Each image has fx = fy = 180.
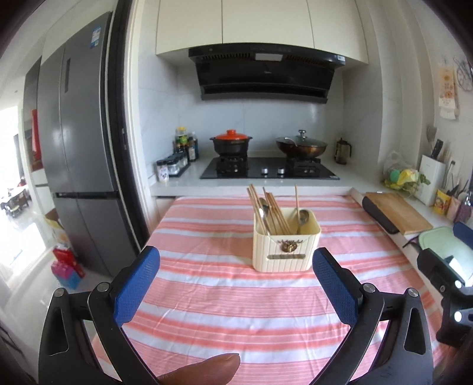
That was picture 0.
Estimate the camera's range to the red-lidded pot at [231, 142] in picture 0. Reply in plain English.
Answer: The red-lidded pot at [231, 142] in picture 0 sits 96.7cm from the camera.
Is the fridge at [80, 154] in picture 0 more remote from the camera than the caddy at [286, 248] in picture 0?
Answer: yep
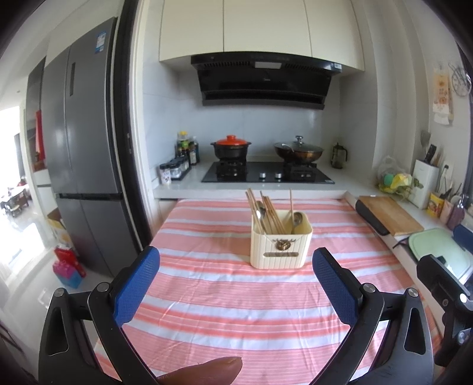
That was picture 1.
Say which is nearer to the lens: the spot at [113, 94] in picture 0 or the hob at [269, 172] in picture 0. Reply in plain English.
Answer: Weighing the spot at [113, 94] in picture 0 against the hob at [269, 172] in picture 0 for camera distance, the nearer is the spot at [113, 94] in picture 0.
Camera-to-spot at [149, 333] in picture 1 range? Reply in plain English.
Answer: The camera sees the spot at [149, 333] in picture 1 at a depth of 28.2cm.
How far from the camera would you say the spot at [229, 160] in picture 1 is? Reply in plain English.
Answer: The camera's distance to the spot at [229, 160] in picture 1 comes out to 107.7cm.
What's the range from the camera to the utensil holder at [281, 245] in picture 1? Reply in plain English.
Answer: The distance between the lens and the utensil holder at [281, 245] in picture 1 is 43.9cm.
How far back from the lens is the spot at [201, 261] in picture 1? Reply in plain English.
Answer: The spot at [201, 261] in picture 1 is at a depth of 51.1cm.
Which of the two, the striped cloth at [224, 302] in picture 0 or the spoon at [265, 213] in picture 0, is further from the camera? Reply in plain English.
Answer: Measured from the camera, the farther of the striped cloth at [224, 302] in picture 0 and the spoon at [265, 213] in picture 0 is the spoon.
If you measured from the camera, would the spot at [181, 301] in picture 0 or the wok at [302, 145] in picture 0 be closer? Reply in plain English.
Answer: Of the spot at [181, 301] in picture 0 and the wok at [302, 145] in picture 0, the camera is closer to the spot at [181, 301] in picture 0.
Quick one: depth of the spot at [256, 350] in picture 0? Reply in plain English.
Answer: The camera is separated from the spot at [256, 350] in picture 0 by 25.0cm.
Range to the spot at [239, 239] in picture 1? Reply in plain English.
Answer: The camera's distance to the spot at [239, 239] in picture 1 comes out to 61.1cm.
